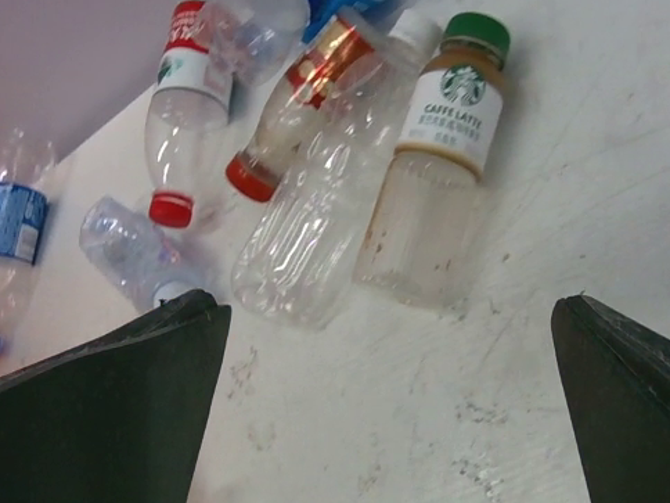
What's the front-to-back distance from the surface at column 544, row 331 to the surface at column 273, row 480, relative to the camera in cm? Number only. 8.0
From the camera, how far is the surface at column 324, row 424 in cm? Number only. 36.6
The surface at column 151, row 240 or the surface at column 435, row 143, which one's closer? surface at column 435, row 143
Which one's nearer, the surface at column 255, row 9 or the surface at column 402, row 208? surface at column 402, row 208
